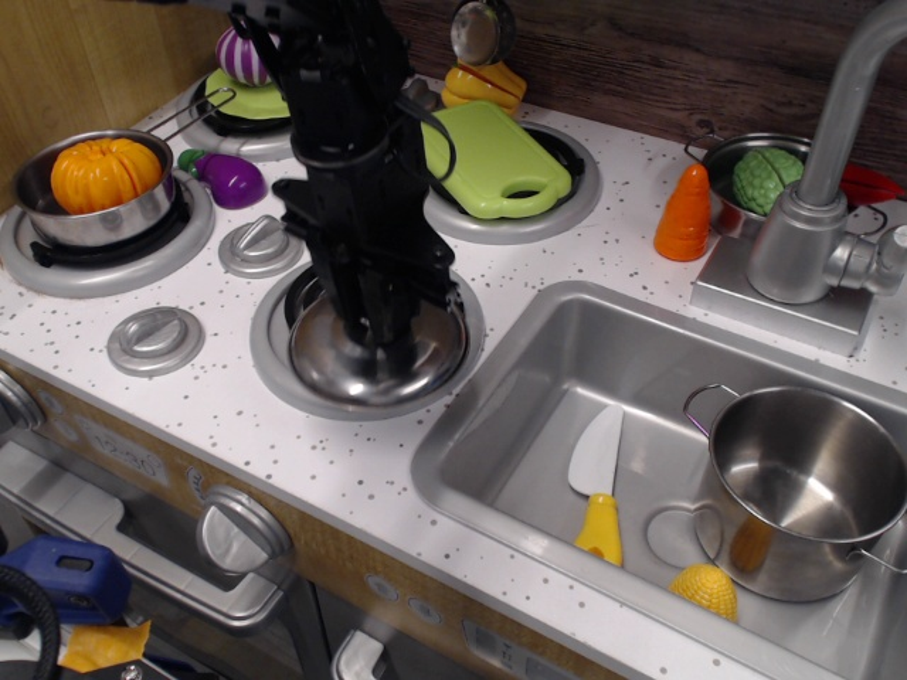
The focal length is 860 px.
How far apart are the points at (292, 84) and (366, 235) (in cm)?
7.1
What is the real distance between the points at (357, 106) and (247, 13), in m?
0.058
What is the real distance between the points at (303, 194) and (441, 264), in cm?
8.3
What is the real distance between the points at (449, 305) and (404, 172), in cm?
6.0
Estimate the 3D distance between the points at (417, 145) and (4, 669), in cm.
24.3
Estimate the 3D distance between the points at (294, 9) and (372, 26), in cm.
5.1
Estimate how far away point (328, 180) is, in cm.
35.2
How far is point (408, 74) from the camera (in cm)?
34.5
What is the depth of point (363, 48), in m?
0.302
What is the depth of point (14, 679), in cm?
26.5
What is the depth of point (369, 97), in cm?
32.8
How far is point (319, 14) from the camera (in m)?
0.275
